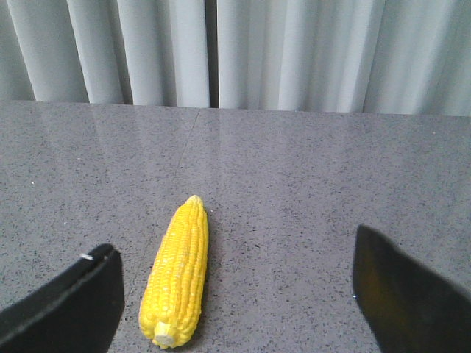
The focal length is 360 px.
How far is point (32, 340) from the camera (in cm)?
6.9
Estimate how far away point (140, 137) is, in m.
0.617
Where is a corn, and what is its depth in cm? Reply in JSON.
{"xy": [171, 305], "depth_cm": 29.3}
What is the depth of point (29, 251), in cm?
40.0
